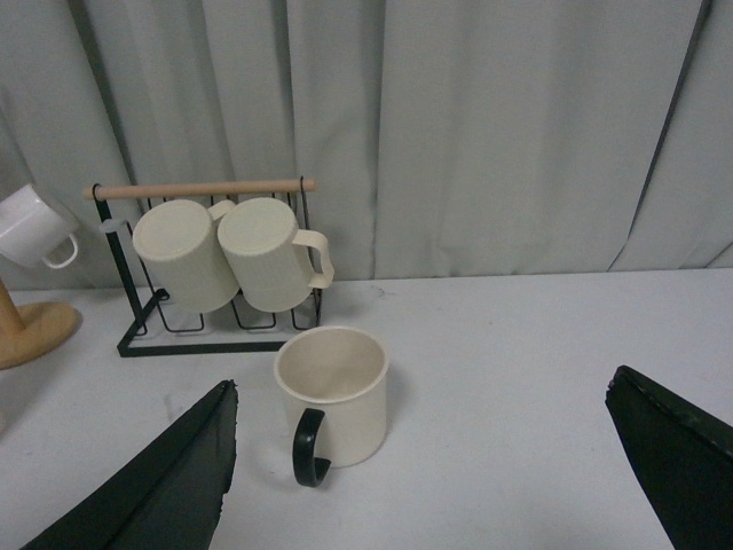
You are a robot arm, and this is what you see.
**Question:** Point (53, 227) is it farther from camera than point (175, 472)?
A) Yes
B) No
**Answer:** A

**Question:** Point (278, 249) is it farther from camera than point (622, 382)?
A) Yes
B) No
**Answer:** A

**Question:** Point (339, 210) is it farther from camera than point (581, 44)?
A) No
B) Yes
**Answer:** B

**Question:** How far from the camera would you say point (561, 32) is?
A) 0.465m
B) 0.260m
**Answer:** A

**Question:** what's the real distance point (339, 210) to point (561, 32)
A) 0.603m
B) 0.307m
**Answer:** B

